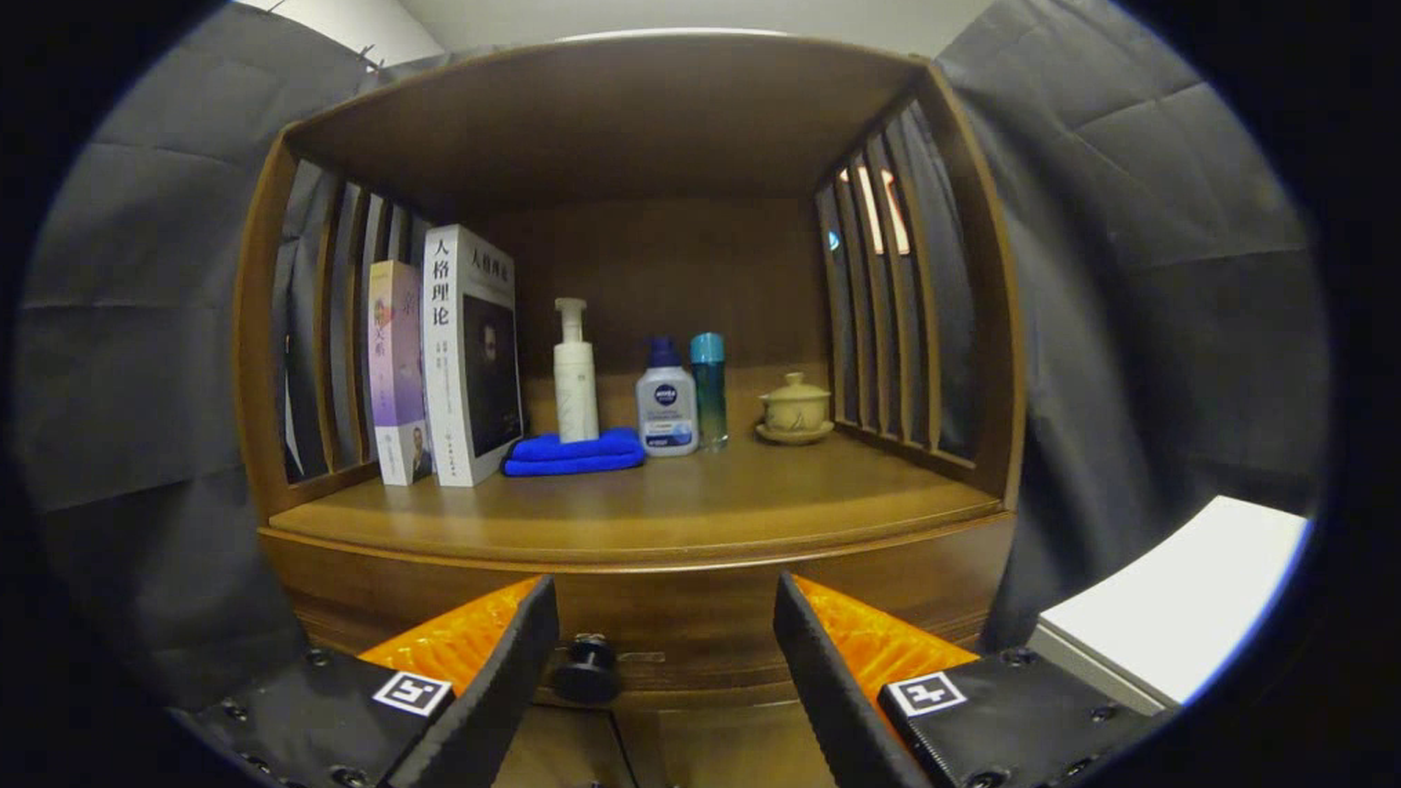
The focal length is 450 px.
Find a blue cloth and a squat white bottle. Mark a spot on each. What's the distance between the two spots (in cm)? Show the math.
Blue cloth: at (545, 457), depth ≈ 41.8 cm
Squat white bottle: at (668, 384), depth ≈ 46.7 cm
Offset across the image ≈ 14.3 cm
Depth offset = 46.7 − 41.8 = 4.9 cm
Distance = √(offset across the image² + depth offset²) = √(14.3² + 4.9²) = 15.1 cm
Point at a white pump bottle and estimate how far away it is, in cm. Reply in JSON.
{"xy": [576, 381], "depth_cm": 48.2}
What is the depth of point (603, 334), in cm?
58.3
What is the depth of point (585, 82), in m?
0.27
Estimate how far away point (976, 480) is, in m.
0.26
